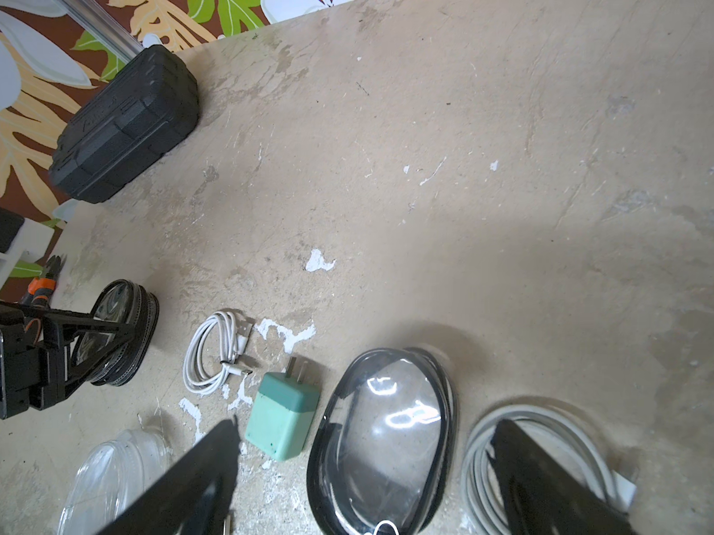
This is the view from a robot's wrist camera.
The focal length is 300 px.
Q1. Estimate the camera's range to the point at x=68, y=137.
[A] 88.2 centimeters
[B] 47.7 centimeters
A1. B

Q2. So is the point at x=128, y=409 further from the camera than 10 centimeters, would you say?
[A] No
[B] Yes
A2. B

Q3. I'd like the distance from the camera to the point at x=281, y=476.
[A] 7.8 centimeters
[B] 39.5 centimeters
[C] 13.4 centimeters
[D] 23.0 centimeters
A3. D

